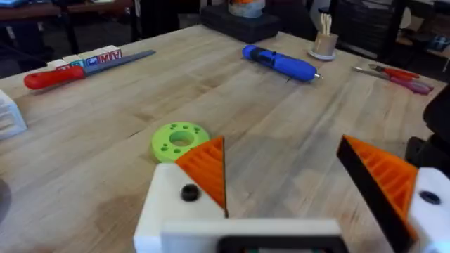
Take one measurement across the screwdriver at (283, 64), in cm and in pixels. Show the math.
True span ~ 22.2 cm
Endpoints: (243, 51), (323, 77)
Apparent span = sqrt((323 - 243)**2 + (77 - 51)**2) = 84 px
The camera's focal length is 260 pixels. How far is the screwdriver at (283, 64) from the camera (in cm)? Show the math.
Distance from the camera = focal length * true span / apparent span = 260 * 22.2 / 84 = 68.7 cm
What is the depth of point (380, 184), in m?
0.128
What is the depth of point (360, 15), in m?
1.472
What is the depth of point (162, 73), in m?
0.595
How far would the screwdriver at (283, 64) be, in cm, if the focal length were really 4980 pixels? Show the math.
Distance from the camera = focal length * true span / apparent span = 4980 * 22.2 / 84 = 1316.1 cm
